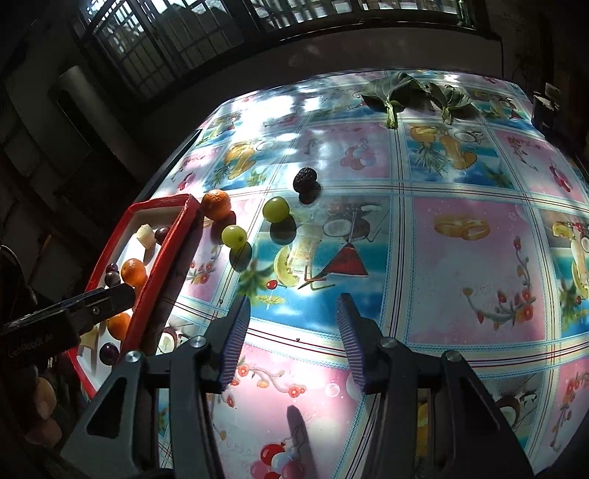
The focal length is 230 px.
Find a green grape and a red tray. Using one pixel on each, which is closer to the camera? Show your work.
Green grape: pixel (277, 208), depth ≈ 20.7 cm
Red tray: pixel (164, 212), depth ≈ 31.1 cm
Compare the depths: 20.7 < 31.1
Closer to the camera: green grape
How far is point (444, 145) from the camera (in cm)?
20.4
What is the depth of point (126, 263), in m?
0.230
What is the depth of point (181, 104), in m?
1.258
